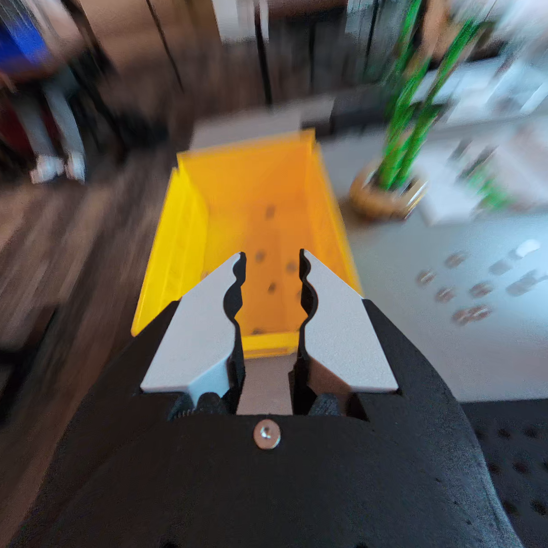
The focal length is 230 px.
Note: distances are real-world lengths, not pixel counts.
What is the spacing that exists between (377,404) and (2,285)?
2161mm

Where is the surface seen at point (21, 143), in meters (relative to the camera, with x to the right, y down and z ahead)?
(-2.420, -1.253, 2.201)

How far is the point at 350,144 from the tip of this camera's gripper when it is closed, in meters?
0.437

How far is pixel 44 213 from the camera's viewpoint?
1722 mm

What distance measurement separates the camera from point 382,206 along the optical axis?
0.323 m

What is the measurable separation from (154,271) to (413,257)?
1.104 ft

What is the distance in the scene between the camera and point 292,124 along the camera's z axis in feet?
1.784

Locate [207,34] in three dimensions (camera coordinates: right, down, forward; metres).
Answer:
(-0.993, -3.565, 3.425)

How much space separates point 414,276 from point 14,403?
1642mm

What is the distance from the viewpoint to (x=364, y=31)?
8.497ft

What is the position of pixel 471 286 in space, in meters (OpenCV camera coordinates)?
(0.250, 0.015, 0.292)

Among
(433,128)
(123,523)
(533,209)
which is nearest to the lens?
(123,523)

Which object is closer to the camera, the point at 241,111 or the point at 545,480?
the point at 545,480

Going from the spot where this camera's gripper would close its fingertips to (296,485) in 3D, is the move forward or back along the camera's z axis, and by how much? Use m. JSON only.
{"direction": "back", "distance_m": 0.110}

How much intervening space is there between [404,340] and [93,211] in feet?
6.959

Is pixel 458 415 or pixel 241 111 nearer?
pixel 458 415

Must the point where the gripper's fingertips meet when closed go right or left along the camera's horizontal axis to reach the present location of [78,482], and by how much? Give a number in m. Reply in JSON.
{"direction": "left", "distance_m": 0.039}

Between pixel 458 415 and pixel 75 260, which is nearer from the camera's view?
pixel 458 415

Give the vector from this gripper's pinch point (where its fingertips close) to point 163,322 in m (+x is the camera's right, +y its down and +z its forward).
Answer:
(-0.040, 0.032, -0.069)

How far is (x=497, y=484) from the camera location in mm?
188

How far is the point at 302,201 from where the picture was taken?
15.96 inches

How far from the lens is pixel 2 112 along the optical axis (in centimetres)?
201.2

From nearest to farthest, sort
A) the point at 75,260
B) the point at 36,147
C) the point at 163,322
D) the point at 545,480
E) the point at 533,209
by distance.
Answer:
the point at 163,322 < the point at 545,480 < the point at 533,209 < the point at 75,260 < the point at 36,147

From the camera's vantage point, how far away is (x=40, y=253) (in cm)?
150.0

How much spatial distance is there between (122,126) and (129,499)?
249.6 centimetres

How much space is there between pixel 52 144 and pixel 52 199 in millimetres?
490

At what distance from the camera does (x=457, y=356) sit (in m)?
0.255
